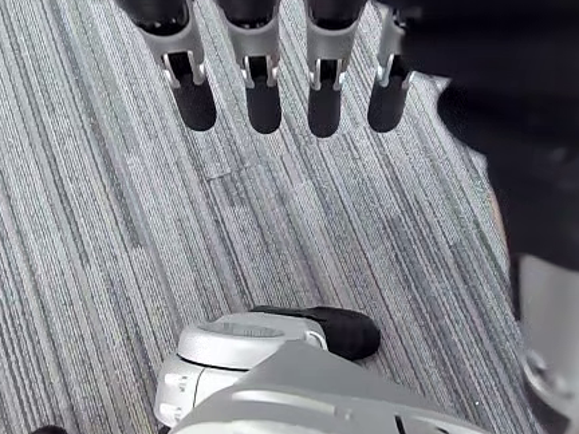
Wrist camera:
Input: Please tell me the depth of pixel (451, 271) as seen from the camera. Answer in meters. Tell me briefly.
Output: Somewhere near 0.625 m.
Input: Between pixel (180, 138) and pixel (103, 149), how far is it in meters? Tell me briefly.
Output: Roughly 0.110 m.
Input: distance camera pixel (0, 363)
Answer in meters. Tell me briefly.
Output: Maybe 0.551 m.
